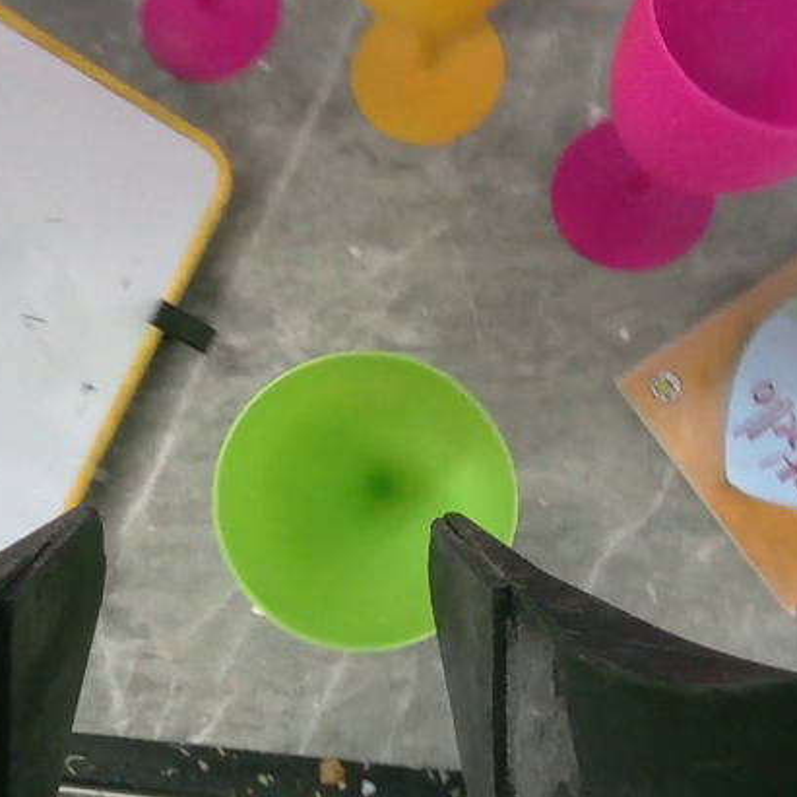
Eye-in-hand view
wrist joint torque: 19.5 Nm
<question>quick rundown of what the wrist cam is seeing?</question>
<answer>Several colourful stemmed cups in green, pink and yellow-orange are on a grey, marble-patterned surface. A white board with a yellow border is on the left, and an orange printed item is on the right. Two dark gripper fingers reach in from the bottom.</answer>
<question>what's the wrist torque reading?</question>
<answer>19.5 Nm</answer>
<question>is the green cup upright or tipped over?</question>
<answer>It's upright, with its open rim facing the camera.</answer>
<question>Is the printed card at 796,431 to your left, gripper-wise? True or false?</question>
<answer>False.</answer>
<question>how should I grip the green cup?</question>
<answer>Gently by the sides, keeping it upright</answer>
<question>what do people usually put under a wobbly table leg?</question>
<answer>A folded piece of paper or cardboard</answer>
